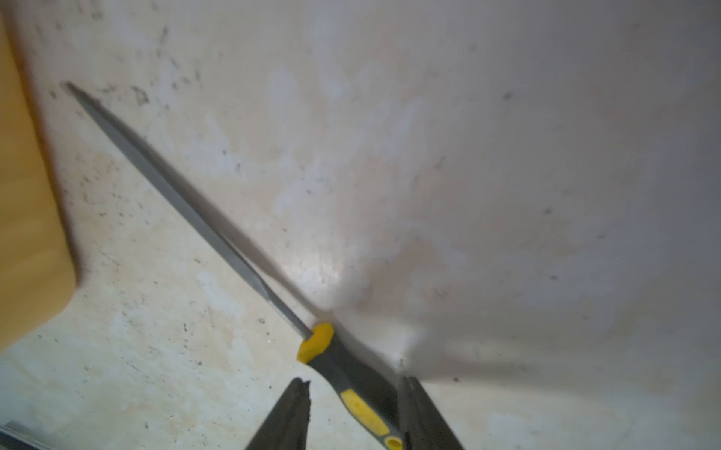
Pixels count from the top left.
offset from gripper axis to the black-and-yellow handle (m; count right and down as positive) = 0.004, 0.007
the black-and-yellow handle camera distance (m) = 0.098
